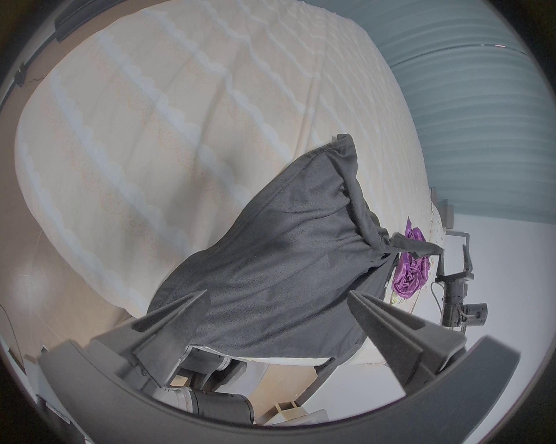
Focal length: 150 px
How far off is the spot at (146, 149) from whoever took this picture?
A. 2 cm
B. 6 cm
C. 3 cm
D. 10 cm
D
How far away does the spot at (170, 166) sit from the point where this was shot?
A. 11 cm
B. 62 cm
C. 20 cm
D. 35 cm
A
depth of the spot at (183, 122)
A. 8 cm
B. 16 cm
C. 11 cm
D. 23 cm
C
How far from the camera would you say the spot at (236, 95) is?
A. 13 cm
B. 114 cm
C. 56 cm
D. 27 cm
A
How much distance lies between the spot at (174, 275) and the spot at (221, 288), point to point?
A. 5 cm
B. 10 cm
A
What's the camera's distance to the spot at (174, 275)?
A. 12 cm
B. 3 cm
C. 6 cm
A
